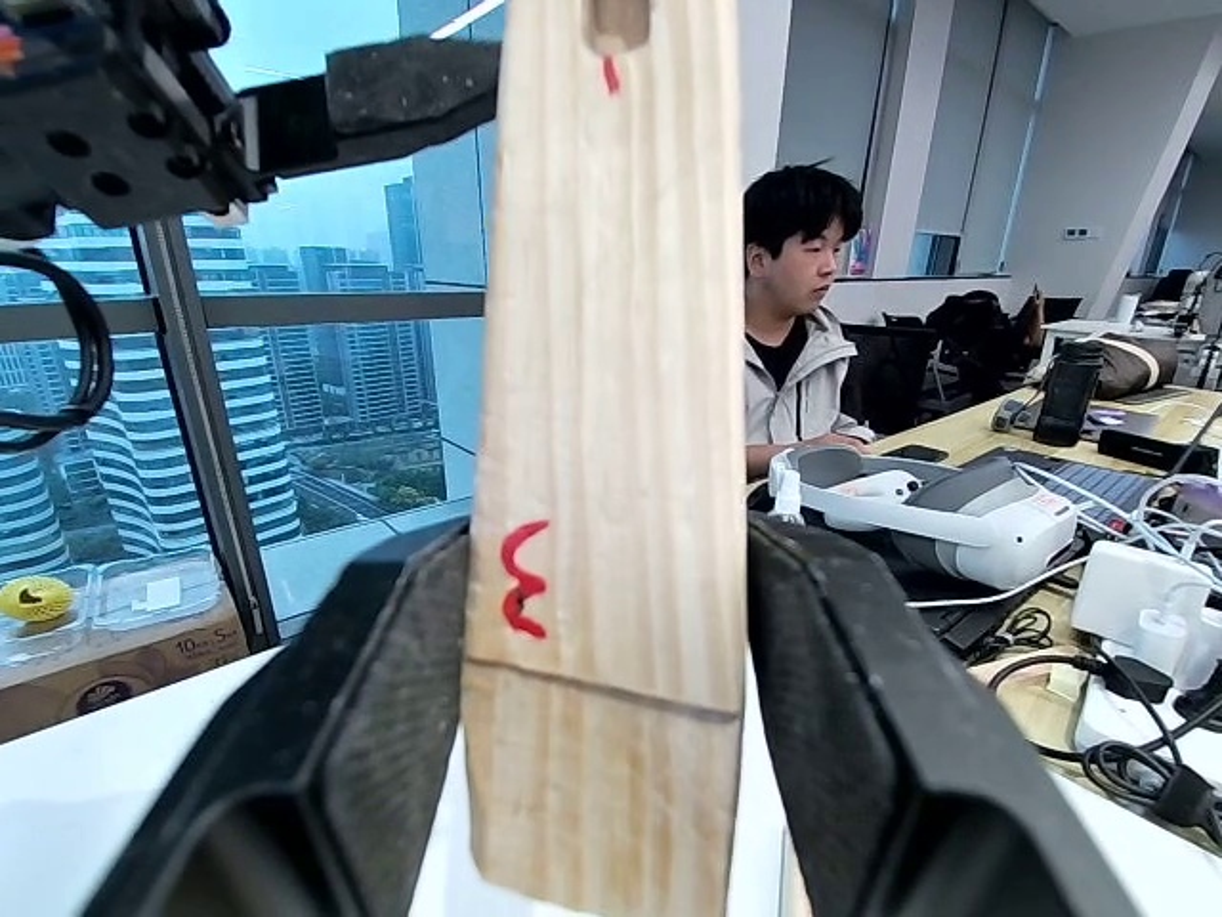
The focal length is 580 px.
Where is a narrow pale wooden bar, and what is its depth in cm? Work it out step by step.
Location: (608, 558)
Opposite edges: (482, 451), (742, 460)
Size in the image = √((742 - 482)² + (460 - 451)²) = 260 px
Physical size ≈ 3.9 cm
Distance from the camera = focal length · physical size / size in the image = 580 · 3.9 / 260 = 8.7 cm
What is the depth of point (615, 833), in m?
0.08
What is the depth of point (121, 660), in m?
0.96
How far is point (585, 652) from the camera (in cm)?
8.4
